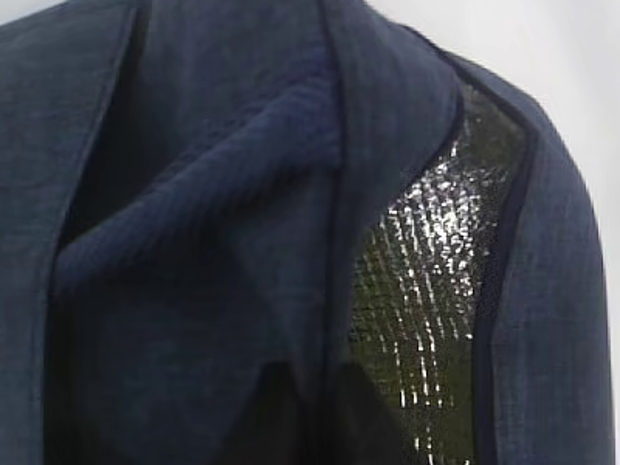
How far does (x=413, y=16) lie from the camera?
413 mm

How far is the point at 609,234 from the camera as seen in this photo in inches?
17.79

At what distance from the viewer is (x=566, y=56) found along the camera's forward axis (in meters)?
0.459

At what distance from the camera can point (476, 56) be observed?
0.428 metres

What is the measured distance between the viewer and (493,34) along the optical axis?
0.436 metres

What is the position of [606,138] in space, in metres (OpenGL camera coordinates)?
(0.179, 0.057, -0.463)

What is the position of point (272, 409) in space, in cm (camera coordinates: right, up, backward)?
(-0.5, -2.3, -10.0)

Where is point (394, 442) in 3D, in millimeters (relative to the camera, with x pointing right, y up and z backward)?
(10, -25, -93)

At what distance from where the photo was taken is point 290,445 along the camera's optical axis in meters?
0.091

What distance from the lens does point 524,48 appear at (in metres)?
0.445

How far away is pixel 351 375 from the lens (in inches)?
4.36

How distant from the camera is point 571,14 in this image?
46.6 cm
